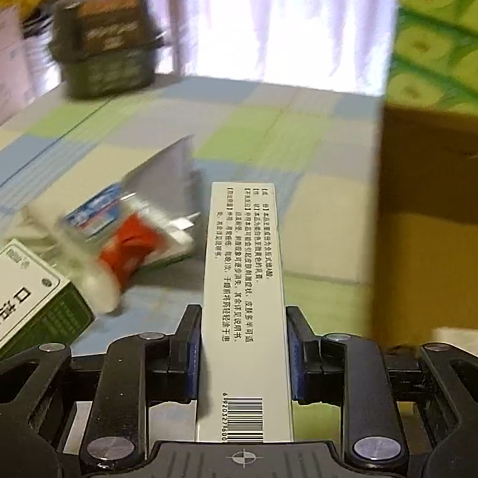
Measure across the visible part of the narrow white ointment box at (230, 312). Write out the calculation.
Actual size ≈ 2.3 cm
Edges: (202, 312), (284, 312)
Apparent size = 284 − 202 = 82 px
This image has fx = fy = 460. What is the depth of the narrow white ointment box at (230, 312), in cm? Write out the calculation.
Depth = focal length × actual size / apparent size = 460 × 2.3 / 82 = 12.9 cm
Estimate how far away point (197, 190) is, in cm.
52.8
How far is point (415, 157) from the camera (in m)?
0.446
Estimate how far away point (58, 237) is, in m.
0.417
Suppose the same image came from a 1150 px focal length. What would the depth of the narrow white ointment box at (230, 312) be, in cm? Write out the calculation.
Depth = focal length × actual size / apparent size = 1150 × 2.3 / 82 = 32.3 cm
